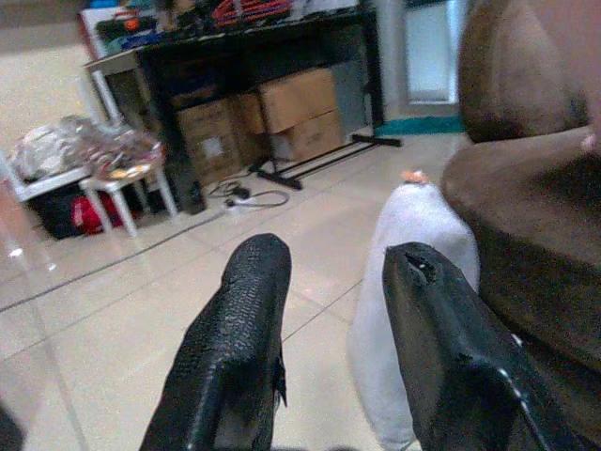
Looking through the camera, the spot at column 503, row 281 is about 57.0 cm away.
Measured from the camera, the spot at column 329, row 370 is 82.9 cm away.
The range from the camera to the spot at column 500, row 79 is 70.9 cm.
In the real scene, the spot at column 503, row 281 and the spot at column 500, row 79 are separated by 38.4 cm, point to point.
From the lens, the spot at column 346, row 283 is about 109.4 cm away.
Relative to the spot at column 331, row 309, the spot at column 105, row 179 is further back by 51.6 cm.
